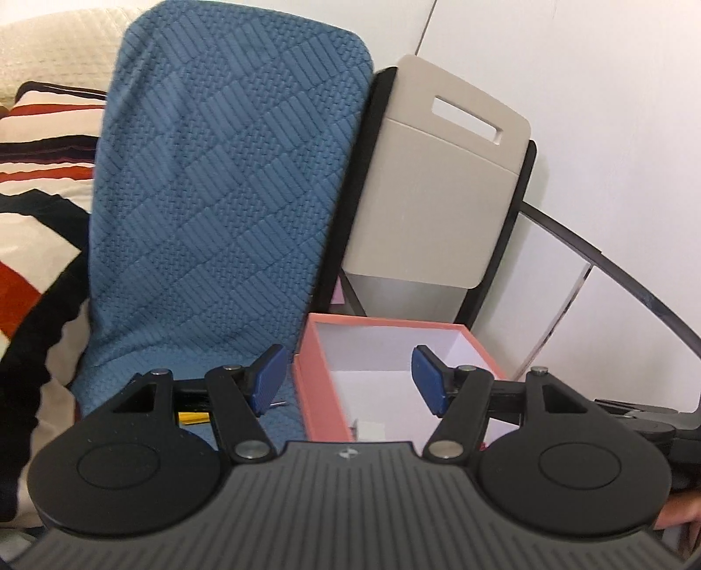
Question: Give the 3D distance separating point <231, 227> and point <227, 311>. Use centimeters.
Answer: 13.3

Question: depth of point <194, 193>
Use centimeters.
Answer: 39.8

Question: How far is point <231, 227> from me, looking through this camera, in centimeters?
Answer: 43.2

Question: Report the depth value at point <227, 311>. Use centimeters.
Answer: 48.1

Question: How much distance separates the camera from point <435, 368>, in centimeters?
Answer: 11.6

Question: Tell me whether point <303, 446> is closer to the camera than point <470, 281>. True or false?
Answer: true

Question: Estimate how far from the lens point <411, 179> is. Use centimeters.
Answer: 46.8

